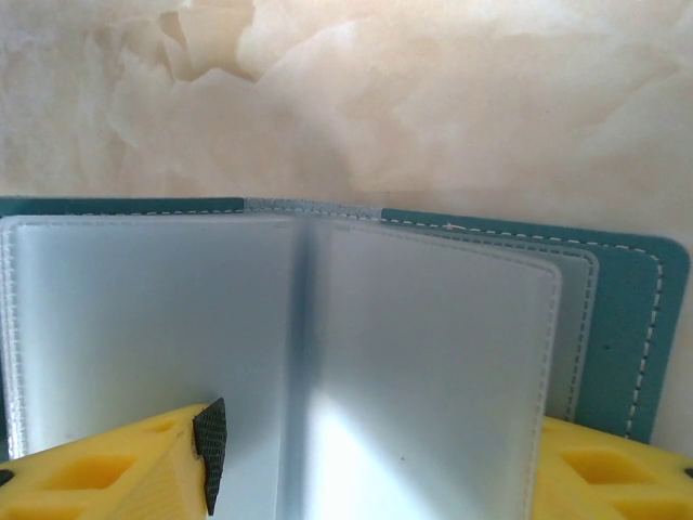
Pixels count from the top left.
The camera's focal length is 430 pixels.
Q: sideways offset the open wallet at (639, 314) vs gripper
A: right by 2 in
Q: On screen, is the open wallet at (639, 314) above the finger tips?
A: yes
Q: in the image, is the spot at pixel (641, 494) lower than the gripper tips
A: yes
